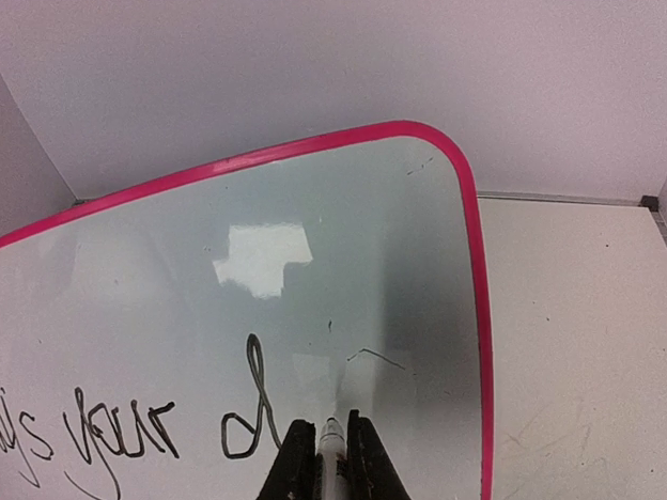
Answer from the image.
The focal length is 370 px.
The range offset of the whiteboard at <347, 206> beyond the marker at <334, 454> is two inches.
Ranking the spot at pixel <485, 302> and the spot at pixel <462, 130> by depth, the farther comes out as the spot at pixel <462, 130>.
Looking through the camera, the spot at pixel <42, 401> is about six inches away.
